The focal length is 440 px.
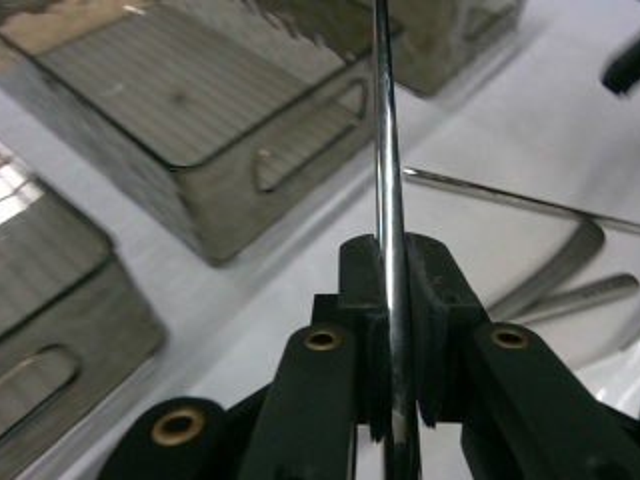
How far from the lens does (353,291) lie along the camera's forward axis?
0.084 m

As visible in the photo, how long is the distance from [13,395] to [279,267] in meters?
0.123

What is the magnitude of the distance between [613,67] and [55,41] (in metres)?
0.385

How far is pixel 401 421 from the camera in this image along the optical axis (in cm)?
8.0

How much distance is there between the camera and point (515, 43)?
1.186 feet

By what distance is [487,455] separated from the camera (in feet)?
0.215

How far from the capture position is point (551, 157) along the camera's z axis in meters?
0.284

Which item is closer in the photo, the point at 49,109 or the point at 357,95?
the point at 357,95

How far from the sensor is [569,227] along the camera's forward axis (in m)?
0.250

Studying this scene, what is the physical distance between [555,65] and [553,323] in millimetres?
240

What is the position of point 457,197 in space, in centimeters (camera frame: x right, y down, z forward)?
(8.5, -2.7, 26.4)

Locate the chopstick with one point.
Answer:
(385, 151)

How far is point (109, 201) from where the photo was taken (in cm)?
26.3

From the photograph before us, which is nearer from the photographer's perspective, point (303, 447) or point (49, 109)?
point (303, 447)

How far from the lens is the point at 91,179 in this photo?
0.893 feet

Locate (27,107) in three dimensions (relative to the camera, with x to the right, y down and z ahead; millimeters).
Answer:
(-190, -87, 297)

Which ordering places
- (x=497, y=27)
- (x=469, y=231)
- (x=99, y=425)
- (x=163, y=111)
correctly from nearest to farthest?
(x=99, y=425)
(x=469, y=231)
(x=163, y=111)
(x=497, y=27)

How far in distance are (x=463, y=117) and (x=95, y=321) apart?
0.262 metres
